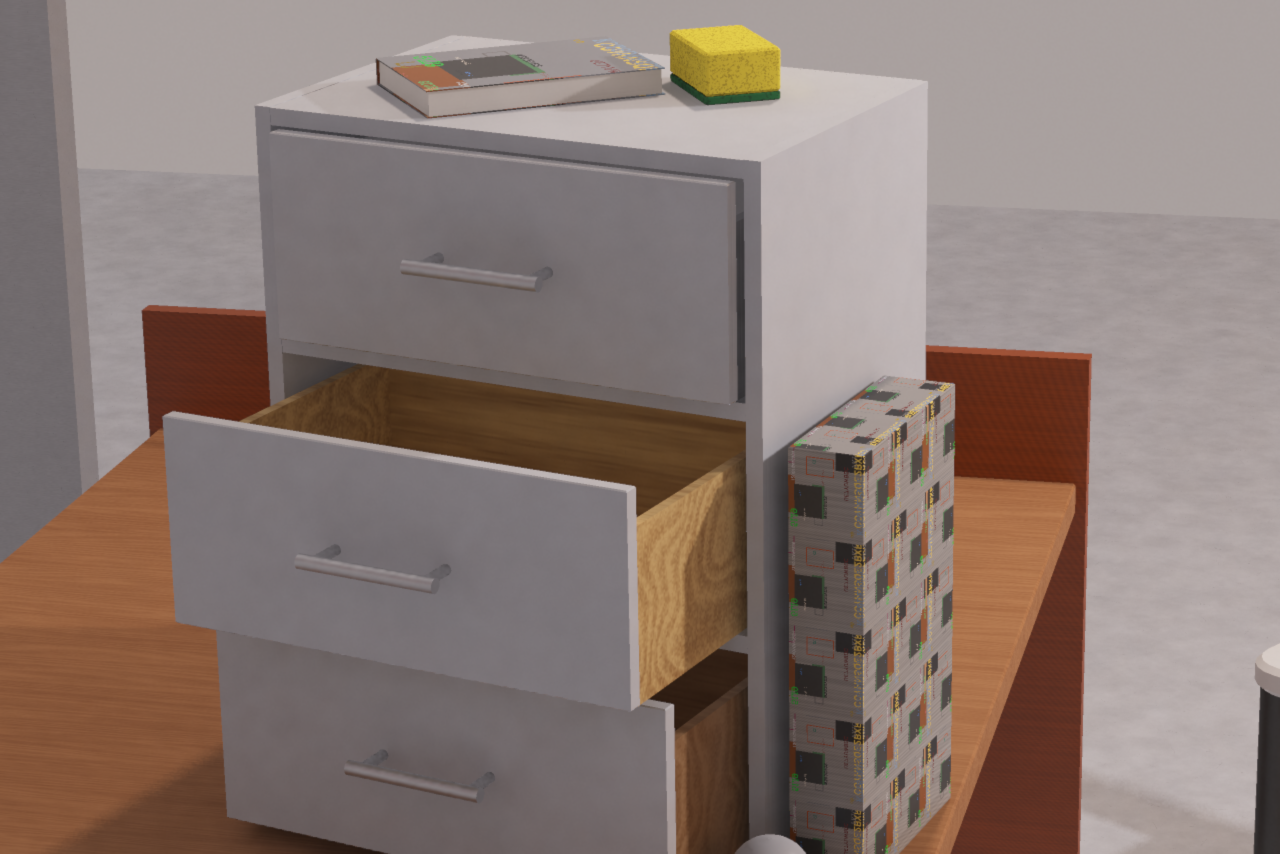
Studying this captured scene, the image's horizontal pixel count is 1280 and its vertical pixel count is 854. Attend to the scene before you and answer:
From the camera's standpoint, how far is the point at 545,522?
2267 mm

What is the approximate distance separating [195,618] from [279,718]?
10.5 cm

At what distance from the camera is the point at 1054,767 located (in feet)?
10.981

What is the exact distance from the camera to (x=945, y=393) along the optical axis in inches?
97.00

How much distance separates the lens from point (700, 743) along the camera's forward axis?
2.380 meters

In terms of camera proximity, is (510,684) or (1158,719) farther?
(1158,719)

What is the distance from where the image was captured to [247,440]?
7.769 feet

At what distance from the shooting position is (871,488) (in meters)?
2.349

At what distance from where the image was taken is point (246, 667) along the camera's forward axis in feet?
8.162

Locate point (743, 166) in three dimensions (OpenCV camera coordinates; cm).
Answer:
(6.9, -17.3, 230.0)

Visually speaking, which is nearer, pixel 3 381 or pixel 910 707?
pixel 910 707

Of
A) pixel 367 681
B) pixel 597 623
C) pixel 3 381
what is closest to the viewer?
pixel 597 623

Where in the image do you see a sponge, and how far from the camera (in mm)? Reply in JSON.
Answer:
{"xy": [725, 65], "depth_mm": 2449}

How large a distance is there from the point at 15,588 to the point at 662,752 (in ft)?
2.971

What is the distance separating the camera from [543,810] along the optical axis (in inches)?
94.27

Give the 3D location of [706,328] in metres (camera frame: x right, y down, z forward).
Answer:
(0.045, -0.066, 2.336)

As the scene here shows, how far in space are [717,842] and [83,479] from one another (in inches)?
55.00

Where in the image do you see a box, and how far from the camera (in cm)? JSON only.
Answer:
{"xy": [871, 619], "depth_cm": 238.0}

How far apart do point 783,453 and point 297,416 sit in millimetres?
378
